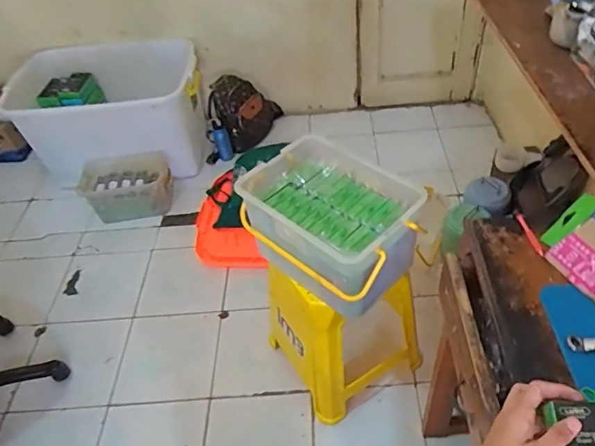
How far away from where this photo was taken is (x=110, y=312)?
152.6 centimetres

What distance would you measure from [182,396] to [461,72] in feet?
5.644

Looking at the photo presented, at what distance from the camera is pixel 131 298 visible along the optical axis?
5.107ft

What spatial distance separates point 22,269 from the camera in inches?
63.65

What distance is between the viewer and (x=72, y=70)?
1.761m

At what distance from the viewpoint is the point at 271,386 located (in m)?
1.354

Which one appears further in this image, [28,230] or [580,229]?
[28,230]

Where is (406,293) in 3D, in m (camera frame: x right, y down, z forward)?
(0.271, 0.174, 1.168)

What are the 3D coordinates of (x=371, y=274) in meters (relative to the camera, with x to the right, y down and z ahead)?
(0.139, 0.096, 0.891)

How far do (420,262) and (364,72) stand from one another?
99.9cm

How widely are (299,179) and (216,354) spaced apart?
64.8cm

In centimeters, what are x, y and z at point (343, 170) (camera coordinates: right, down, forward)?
(10.4, -11.6, 105.7)

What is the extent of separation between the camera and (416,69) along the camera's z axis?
2099mm

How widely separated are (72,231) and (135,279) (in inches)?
11.83

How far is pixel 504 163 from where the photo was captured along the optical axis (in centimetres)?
159.6

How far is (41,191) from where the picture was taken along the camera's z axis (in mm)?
1774

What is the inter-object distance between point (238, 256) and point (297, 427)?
620 millimetres

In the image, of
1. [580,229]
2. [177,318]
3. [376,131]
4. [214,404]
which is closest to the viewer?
[580,229]

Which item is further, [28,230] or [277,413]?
[28,230]

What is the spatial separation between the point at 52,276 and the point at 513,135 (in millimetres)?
1912

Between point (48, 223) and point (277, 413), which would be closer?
point (277, 413)

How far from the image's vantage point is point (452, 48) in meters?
2.040

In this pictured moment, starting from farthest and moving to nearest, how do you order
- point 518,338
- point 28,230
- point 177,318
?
point 28,230, point 177,318, point 518,338
